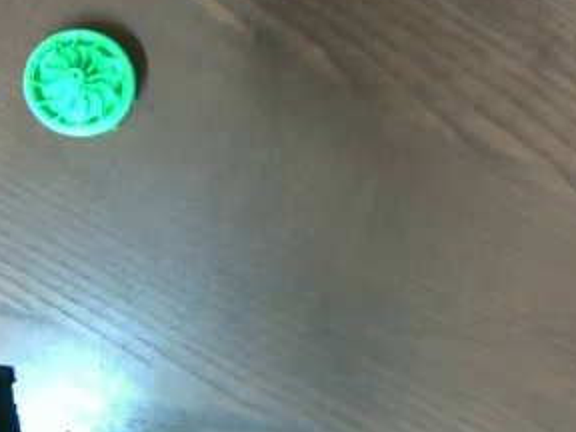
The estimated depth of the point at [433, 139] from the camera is 0.362 m.
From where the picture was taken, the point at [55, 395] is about 0.346 m away.
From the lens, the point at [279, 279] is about 0.356 m away.
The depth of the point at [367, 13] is 0.354 m.
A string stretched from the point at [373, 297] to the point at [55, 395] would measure 0.174 m.
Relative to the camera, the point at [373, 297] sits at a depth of 0.363 m.
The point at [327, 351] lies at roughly 0.361 m from the camera.
